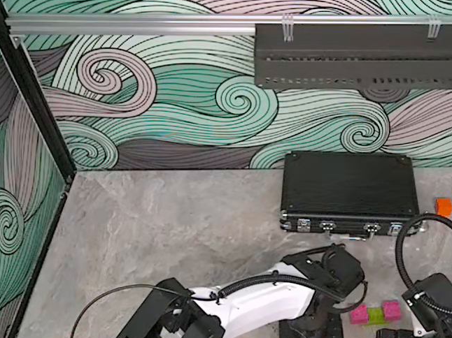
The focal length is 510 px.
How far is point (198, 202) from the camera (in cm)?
119.2
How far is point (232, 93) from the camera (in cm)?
112.3
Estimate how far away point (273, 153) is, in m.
1.239
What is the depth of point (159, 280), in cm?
104.9
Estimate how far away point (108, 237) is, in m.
1.113
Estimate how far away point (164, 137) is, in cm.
123.8
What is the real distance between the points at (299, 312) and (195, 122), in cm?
67.1
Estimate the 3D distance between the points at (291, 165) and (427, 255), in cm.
36.7
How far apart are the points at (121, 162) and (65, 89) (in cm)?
22.7
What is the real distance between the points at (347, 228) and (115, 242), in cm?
50.0
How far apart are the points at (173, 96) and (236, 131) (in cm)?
15.8
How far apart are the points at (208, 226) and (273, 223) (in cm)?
14.4
